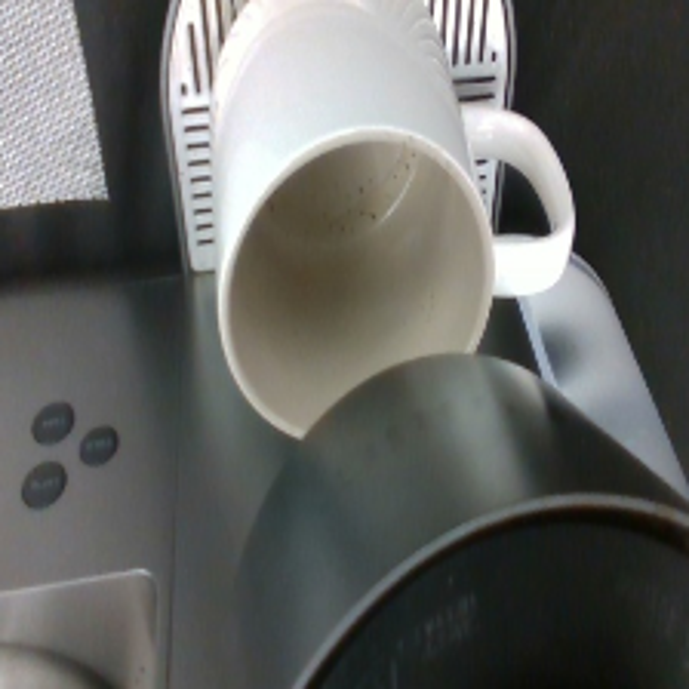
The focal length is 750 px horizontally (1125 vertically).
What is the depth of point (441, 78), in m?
0.278
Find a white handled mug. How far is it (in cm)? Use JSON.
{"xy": [355, 235], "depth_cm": 34.0}
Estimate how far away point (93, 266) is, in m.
0.361
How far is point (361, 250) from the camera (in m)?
0.337
